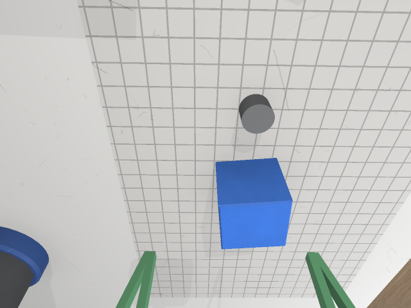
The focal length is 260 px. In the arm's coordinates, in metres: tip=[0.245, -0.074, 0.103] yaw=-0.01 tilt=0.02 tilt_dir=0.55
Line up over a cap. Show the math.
Cap: pixel (256, 113)
Spot straight below the gripper: (219, 128)
Error right in the picture ~ 0.023 m
Error up in the picture ~ 0.020 m
Picture right, in the arm's axes = (cos(yaw), sin(yaw)) = (cos(-0.01), sin(-0.01)) = (1.000, -0.010)
Picture up, in the arm's axes = (-sin(yaw), cos(yaw)) = (0.010, 1.000)
Move = error right * picture right + error up * picture up = 0.023 * (1.000, -0.010) + 0.020 * (0.010, 1.000) = (0.023, 0.020) m
Target = tip + move = (0.245, -0.074) + (0.023, 0.020) = (0.268, -0.054) m
Length of the move = sqrt(0.023**2 + 0.020**2) = 0.030 m
Already lined up (within 0.02 m)? 0.030 >= 0.02, so no
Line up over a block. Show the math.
Block: pixel (252, 203)
Spot straight below the gripper: (219, 128)
Error right in the picture ~ 0.020 m
Error up in the picture ~ -0.029 m
Picture right, in the arm's axes = (cos(yaw), sin(yaw)) = (cos(-0.01), sin(-0.01)) = (1.000, -0.010)
Picture up, in the arm's axes = (-sin(yaw), cos(yaw)) = (0.010, 1.000)
Move = error right * picture right + error up * picture up = 0.020 * (1.000, -0.010) + (-0.029) * (0.010, 1.000) = (0.020, -0.029) m
Target = tip + move = (0.245, -0.074) + (0.020, -0.029) = (0.265, -0.103) m
Length of the move = sqrt(0.020**2 + (-0.029)**2) = 0.035 m
Already lined up (within 0.02 m)? 0.035 >= 0.02, so no
